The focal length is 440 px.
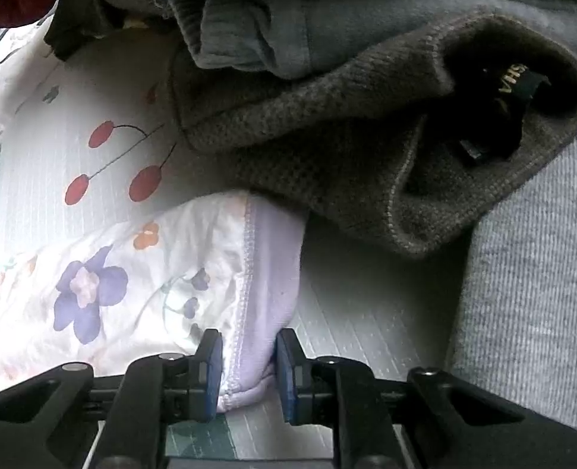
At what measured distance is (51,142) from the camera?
325 millimetres

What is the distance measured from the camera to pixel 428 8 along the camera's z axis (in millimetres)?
121

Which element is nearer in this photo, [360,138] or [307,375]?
[307,375]

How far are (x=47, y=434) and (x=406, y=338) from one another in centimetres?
13.2

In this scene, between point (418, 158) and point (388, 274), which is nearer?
point (418, 158)

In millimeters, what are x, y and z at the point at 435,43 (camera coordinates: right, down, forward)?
(40, -51, 107)

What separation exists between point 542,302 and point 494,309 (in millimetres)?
15

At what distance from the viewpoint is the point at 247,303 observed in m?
0.178

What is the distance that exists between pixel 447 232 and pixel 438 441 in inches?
3.23

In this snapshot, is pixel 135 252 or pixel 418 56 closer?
pixel 418 56

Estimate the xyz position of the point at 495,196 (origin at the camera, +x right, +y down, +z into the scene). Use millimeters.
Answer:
(65, -12, 128)

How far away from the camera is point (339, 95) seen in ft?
0.448

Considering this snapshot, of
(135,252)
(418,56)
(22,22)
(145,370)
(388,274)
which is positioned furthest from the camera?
(22,22)

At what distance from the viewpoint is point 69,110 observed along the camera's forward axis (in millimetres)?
335

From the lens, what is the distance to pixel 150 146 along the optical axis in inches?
10.37

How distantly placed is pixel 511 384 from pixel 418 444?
43 mm

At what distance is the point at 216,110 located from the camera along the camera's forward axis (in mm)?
188

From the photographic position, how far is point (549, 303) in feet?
0.353

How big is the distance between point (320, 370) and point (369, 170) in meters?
0.077

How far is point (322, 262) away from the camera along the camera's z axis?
188 millimetres

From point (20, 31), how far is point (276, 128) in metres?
0.616

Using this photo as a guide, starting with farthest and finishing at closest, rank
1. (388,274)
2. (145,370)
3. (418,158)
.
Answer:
(388,274) → (418,158) → (145,370)

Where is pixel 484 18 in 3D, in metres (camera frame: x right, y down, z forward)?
(0.057, -0.061, 0.107)
